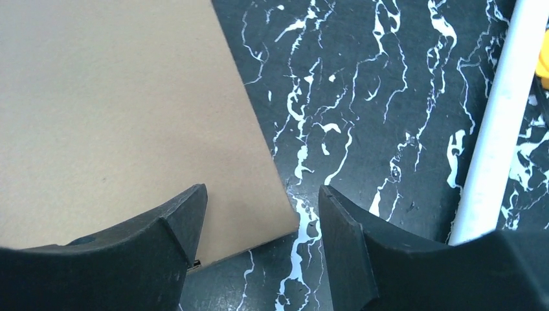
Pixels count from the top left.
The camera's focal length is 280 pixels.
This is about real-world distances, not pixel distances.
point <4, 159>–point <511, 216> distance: 37.5cm.
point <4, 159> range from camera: 17.9cm.
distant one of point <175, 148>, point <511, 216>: Point <511, 216>.
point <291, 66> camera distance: 26.1cm.
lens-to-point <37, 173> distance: 17.7cm.
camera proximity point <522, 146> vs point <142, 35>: Point <142, 35>.
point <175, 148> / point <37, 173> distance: 8.9cm.
